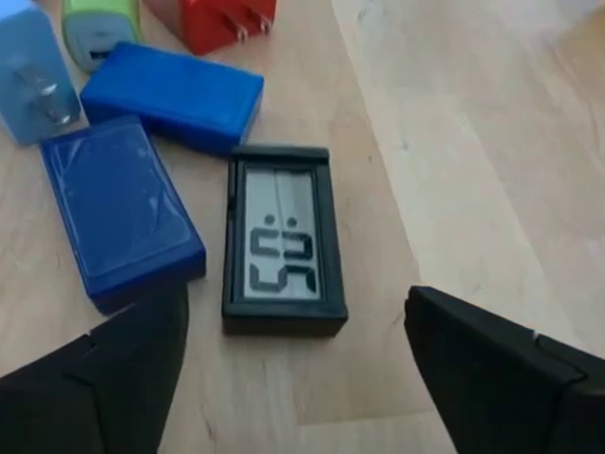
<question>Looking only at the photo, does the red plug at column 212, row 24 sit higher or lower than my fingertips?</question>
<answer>higher</answer>
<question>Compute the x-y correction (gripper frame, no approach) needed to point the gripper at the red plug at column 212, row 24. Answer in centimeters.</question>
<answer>left 3.0cm; up 7.7cm</answer>
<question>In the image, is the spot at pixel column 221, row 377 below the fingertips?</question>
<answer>yes</answer>
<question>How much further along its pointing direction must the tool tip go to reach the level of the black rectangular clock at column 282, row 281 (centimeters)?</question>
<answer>1.0cm</answer>
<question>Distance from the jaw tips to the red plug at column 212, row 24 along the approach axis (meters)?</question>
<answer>0.103m</answer>
